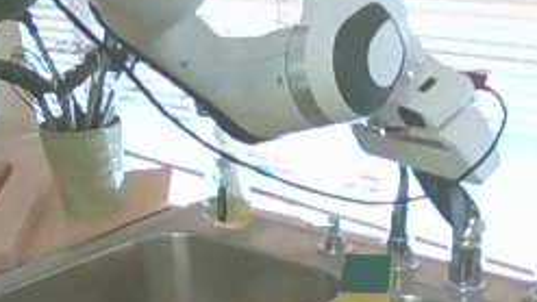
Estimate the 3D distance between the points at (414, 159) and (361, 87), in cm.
19.6
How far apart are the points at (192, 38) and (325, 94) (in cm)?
11.7
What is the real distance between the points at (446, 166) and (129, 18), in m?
0.369
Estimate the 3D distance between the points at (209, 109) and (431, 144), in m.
0.225
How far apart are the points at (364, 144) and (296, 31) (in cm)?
24.9
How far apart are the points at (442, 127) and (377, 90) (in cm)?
10.5
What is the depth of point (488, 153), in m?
0.829
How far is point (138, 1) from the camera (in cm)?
55.6
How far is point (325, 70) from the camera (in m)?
0.711
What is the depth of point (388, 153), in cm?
93.9
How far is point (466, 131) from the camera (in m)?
0.811
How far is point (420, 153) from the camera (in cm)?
88.2
